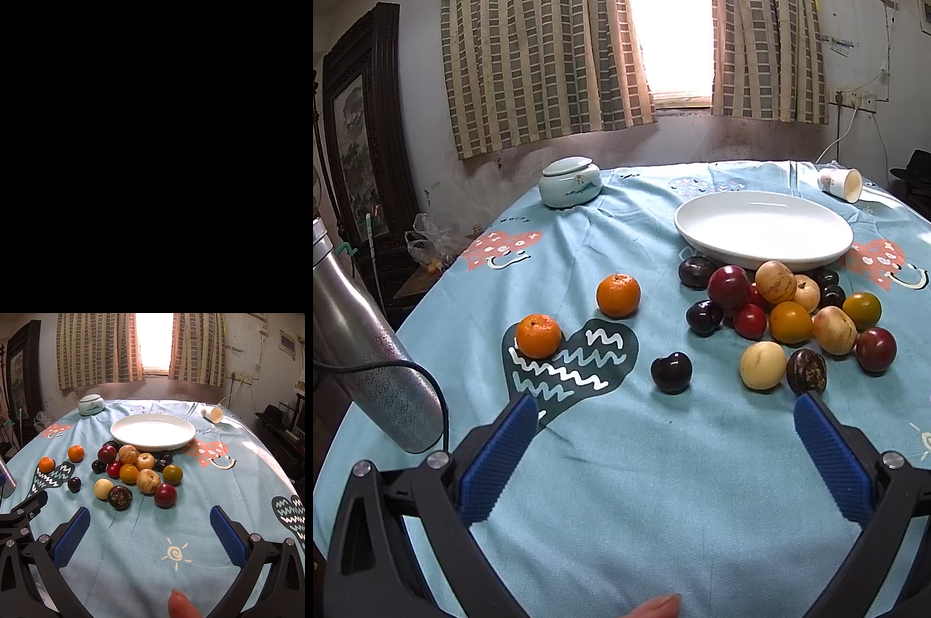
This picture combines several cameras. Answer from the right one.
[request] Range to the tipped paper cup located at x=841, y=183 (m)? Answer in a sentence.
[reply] The tipped paper cup located at x=841, y=183 has a depth from the camera of 0.527 m.
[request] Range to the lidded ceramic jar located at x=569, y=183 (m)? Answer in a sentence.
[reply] The lidded ceramic jar located at x=569, y=183 has a depth from the camera of 0.579 m.
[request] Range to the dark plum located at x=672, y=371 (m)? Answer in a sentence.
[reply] The dark plum located at x=672, y=371 has a depth from the camera of 0.239 m.
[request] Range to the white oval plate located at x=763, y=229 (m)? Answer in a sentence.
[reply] The white oval plate located at x=763, y=229 has a depth from the camera of 0.449 m.
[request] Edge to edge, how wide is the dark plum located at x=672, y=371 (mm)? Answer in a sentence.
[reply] The real width of the dark plum located at x=672, y=371 is roughly 32 mm.
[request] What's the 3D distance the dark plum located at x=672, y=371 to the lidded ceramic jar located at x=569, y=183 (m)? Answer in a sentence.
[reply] The Euclidean distance from the dark plum located at x=672, y=371 to the lidded ceramic jar located at x=569, y=183 measures 0.489 m.
